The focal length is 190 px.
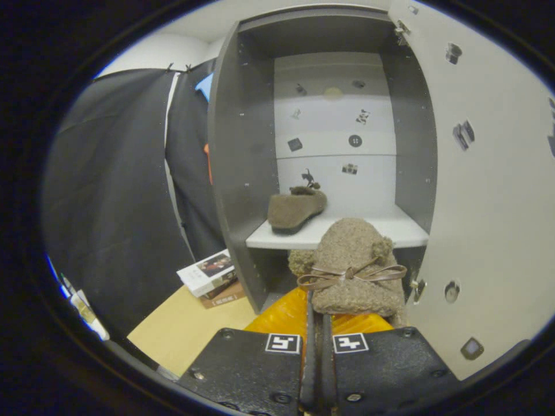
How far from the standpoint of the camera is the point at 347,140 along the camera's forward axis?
1.554 feet

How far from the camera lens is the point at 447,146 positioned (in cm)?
16.2

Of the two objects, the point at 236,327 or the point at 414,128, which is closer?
the point at 414,128

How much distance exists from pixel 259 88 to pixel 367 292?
1.726 feet

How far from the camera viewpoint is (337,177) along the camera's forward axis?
516 millimetres

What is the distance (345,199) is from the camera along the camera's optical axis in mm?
528

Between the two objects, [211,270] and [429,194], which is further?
[211,270]

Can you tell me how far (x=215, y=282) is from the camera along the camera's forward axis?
0.523m

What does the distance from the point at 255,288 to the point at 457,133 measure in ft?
1.518

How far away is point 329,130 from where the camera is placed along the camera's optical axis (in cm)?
48.1

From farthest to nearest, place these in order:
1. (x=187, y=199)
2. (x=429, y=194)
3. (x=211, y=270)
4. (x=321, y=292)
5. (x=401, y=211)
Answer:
(x=187, y=199) → (x=211, y=270) → (x=401, y=211) → (x=429, y=194) → (x=321, y=292)

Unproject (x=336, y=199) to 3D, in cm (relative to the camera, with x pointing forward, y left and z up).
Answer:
(53.6, -17.2, 3.1)

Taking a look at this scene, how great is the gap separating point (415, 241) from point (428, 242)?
26mm

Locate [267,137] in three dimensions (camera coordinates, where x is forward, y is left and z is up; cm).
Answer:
(47.3, 3.4, 21.3)

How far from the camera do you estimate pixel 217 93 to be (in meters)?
0.251

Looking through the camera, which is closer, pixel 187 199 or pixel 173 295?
pixel 173 295

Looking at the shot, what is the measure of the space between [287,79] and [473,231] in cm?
63.5

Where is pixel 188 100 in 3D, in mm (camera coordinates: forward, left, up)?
(719, 481, 605)

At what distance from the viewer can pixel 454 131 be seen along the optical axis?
136 mm

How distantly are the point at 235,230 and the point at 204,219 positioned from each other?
0.558 metres

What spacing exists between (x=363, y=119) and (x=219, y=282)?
2.297 feet

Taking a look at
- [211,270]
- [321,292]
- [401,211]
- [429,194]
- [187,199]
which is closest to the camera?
[321,292]

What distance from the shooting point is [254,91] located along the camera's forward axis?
0.373 metres
